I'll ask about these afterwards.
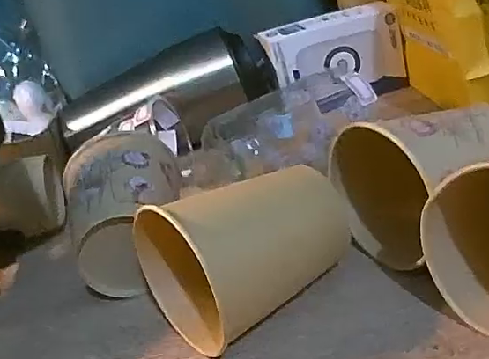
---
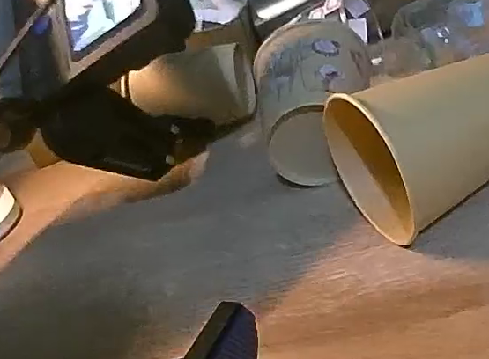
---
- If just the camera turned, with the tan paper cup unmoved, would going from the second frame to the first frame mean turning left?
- No.
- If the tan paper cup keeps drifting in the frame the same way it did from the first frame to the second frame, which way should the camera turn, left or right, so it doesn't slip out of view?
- Right.
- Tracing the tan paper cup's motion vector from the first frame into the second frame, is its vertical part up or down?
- Up.
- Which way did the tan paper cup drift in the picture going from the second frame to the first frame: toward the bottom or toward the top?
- Toward the bottom.
